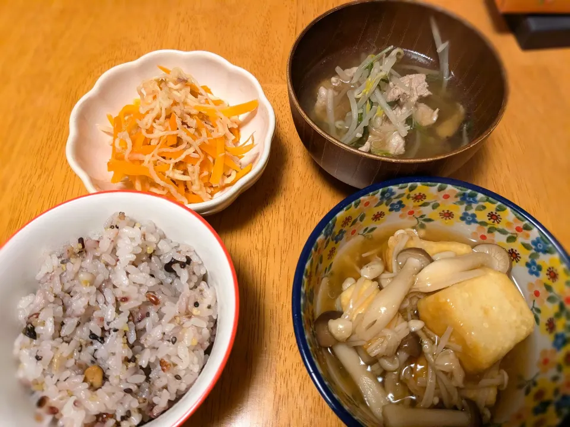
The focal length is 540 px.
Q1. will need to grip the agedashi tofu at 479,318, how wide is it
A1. 0.049 meters

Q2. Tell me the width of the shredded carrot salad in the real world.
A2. 0.084 meters

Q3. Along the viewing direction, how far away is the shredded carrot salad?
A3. 0.309 meters

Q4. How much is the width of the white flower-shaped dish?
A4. 0.121 meters

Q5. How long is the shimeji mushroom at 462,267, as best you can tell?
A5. 0.050 meters

